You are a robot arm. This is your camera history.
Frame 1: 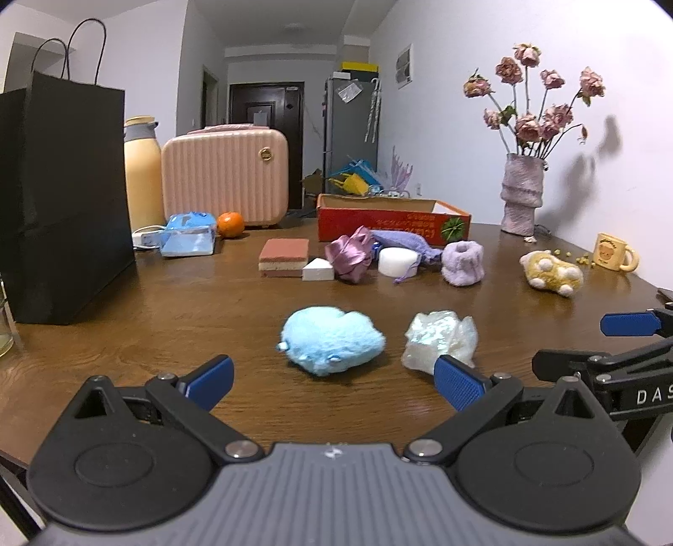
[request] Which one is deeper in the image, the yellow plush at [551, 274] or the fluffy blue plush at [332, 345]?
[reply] the yellow plush
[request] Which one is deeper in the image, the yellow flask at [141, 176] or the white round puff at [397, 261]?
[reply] the yellow flask
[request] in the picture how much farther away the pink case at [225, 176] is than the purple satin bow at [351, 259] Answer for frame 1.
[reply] around 238 millimetres
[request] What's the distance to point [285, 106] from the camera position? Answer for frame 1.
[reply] around 4347 millimetres
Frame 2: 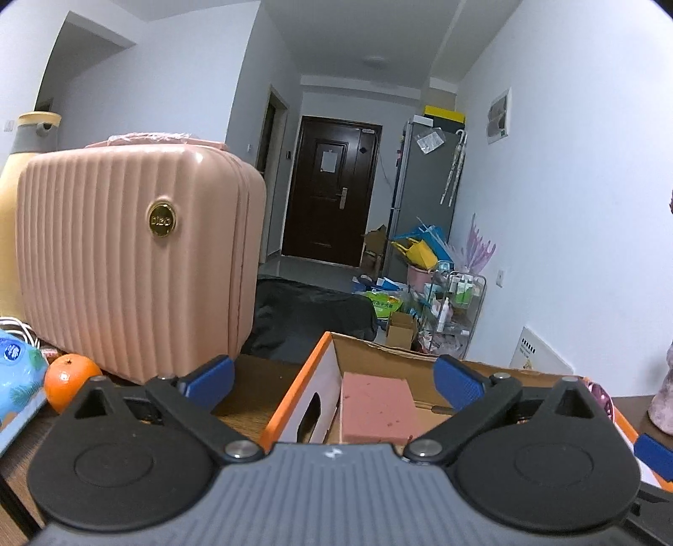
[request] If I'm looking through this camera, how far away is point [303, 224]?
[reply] around 4564 millimetres
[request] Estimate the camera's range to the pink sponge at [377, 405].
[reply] around 275 millimetres
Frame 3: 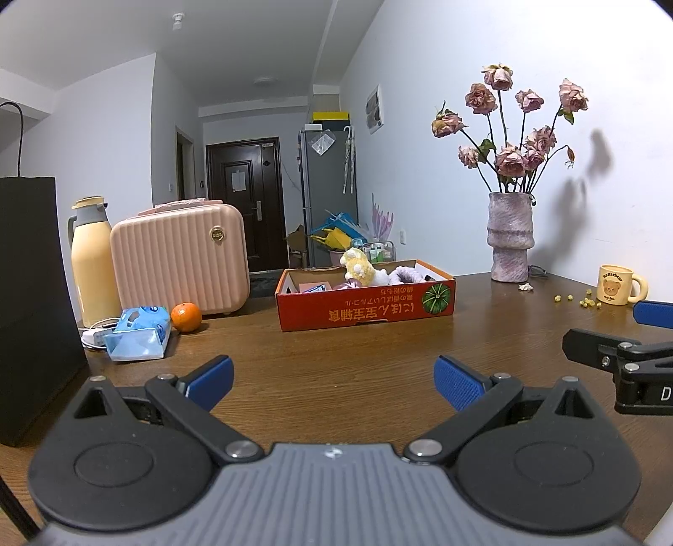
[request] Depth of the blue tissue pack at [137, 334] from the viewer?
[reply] around 429 millimetres
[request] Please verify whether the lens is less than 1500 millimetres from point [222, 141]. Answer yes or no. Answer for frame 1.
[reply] yes
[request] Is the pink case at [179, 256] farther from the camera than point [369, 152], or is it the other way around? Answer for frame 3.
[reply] point [369, 152]
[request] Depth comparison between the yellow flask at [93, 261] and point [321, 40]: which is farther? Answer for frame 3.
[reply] point [321, 40]
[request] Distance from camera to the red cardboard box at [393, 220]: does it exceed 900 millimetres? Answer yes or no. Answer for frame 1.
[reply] no
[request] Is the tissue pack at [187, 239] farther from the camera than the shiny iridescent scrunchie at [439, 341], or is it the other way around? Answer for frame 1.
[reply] the tissue pack
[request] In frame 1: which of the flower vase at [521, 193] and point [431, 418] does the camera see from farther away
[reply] the flower vase at [521, 193]
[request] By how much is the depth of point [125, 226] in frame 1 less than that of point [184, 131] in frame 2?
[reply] 1754 millimetres
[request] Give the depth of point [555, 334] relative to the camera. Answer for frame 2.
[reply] around 975 millimetres
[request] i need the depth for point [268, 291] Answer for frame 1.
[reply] around 412 millimetres
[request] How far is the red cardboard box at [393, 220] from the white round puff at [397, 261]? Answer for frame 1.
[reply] around 188 millimetres
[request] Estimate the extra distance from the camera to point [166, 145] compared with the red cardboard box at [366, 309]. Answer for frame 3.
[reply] around 2222 millimetres
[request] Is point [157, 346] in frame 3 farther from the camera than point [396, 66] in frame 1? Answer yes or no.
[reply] no
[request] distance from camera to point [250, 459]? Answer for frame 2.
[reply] around 57 millimetres
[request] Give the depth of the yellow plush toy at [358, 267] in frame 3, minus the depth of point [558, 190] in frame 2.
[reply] -367 millimetres
